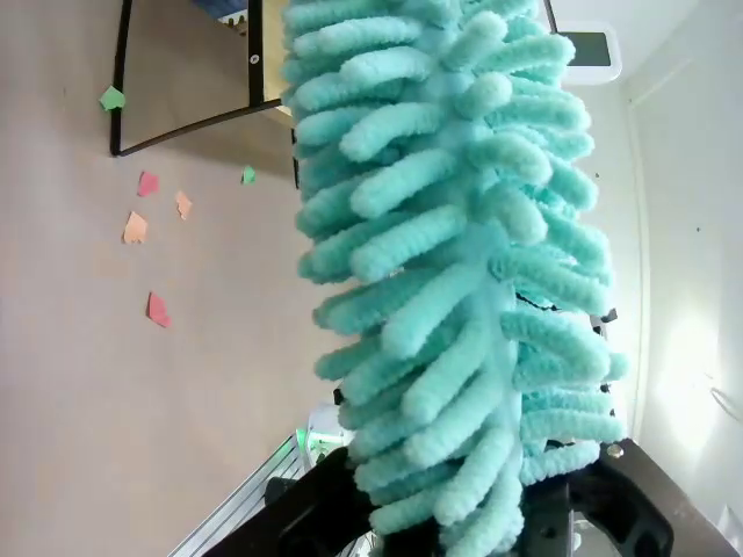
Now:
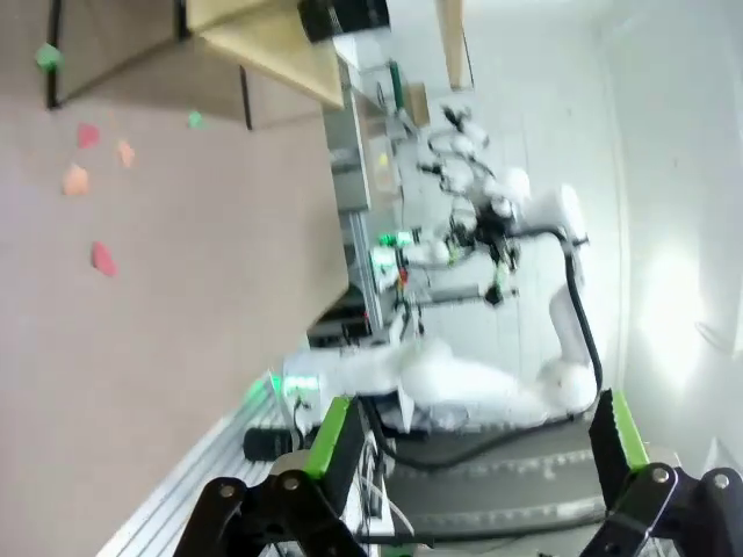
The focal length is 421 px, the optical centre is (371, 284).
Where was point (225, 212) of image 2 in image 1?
[271, 269]
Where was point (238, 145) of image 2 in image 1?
[286, 203]
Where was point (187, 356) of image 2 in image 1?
[226, 408]
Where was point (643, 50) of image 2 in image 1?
[671, 115]
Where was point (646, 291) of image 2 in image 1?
[664, 358]
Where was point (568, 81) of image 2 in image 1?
[596, 146]
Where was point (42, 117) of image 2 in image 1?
[105, 163]
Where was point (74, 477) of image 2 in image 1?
[112, 518]
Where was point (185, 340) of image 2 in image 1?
[225, 392]
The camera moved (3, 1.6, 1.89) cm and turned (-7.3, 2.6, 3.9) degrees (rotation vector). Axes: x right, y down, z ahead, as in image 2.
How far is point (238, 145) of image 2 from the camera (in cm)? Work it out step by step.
In image 1: (286, 203)
Lens distortion: too large to triangulate
Depth ≈ 62.0 cm
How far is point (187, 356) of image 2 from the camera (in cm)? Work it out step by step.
In image 1: (226, 408)
Lens distortion: too large to triangulate
Depth ≈ 46.2 cm
